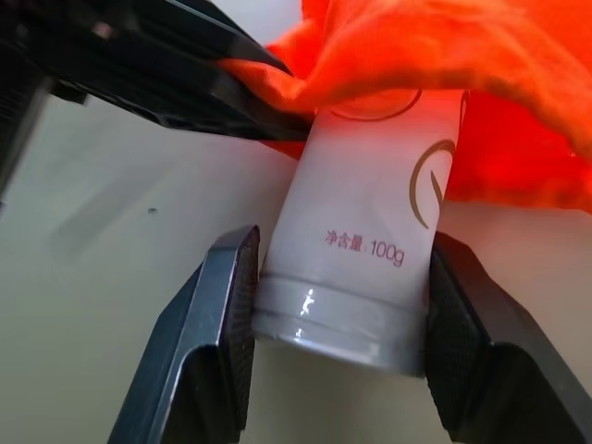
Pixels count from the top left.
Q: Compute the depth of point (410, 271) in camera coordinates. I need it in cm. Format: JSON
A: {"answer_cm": 7.6}
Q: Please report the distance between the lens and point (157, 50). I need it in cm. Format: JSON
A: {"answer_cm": 8.8}
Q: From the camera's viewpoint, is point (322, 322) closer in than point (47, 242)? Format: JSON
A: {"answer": true}
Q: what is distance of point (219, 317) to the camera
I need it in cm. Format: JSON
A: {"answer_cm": 6.3}
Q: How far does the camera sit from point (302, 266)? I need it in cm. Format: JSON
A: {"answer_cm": 7.6}
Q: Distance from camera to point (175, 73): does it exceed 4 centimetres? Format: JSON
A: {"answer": true}
